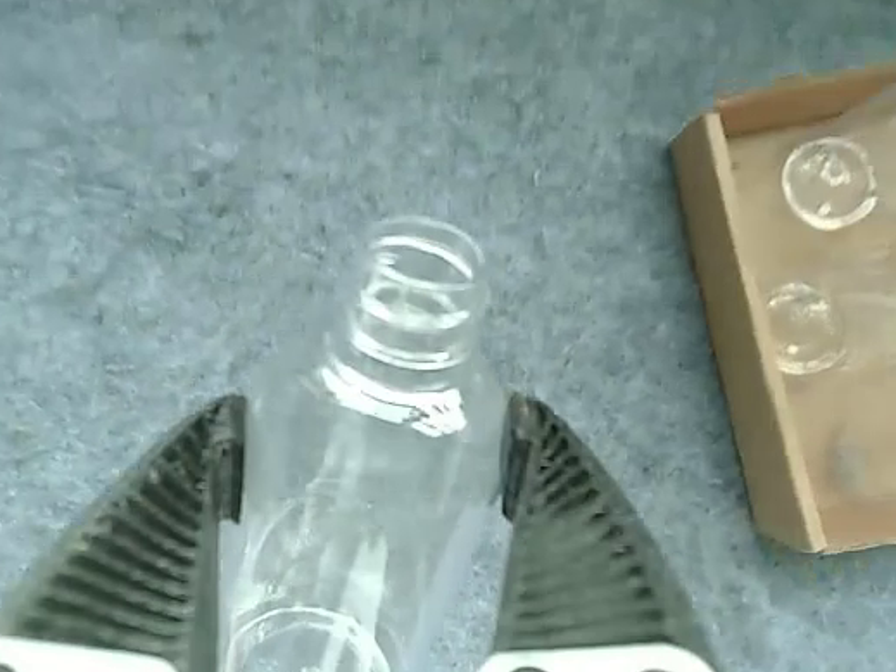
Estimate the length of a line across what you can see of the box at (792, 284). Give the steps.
Real span ≈ 16.0 cm
Edge pixels: (792, 78), (792, 546)
Span in the image = 546 - 78 = 468 px
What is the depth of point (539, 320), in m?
0.304
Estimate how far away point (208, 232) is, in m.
0.310
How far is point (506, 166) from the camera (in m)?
0.310
